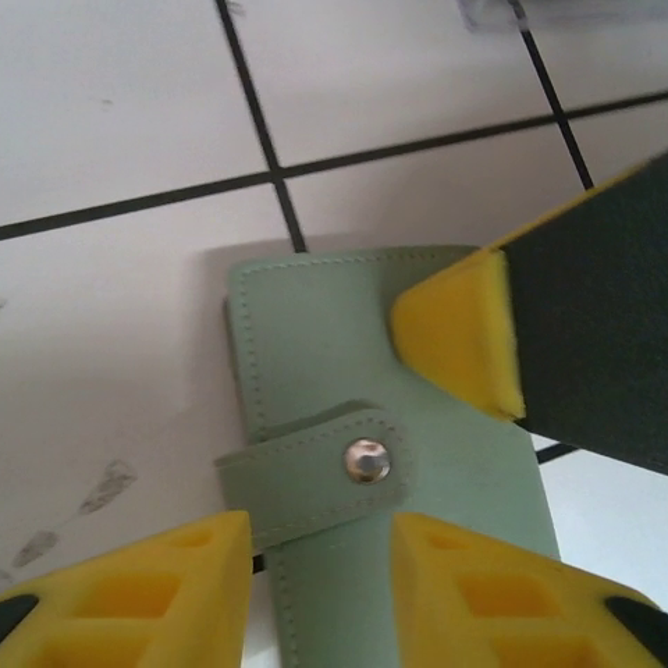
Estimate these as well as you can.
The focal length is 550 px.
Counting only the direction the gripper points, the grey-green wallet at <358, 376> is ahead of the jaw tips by 0.048 m.
